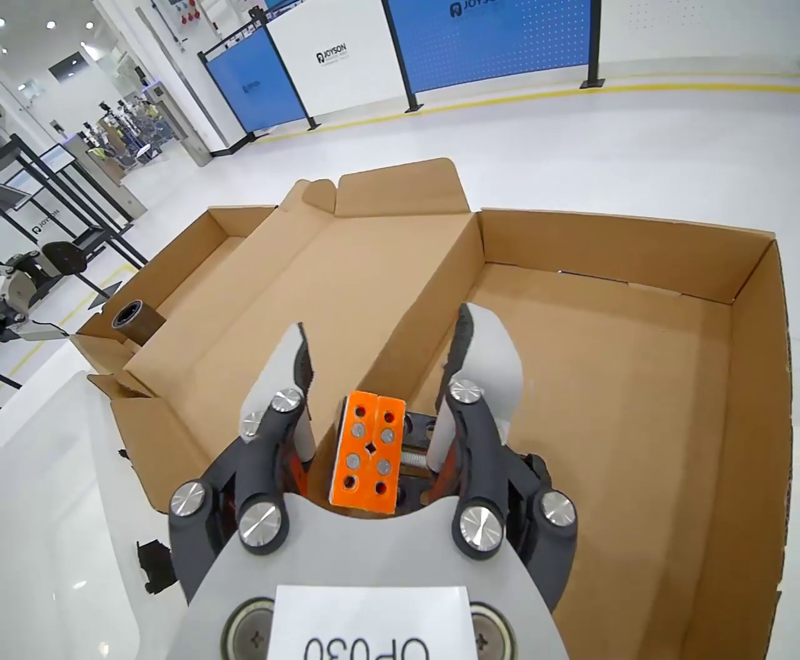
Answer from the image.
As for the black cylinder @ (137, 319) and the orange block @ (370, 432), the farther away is the black cylinder.
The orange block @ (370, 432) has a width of 3.2 cm.
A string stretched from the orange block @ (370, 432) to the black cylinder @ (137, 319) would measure 41.1 cm.
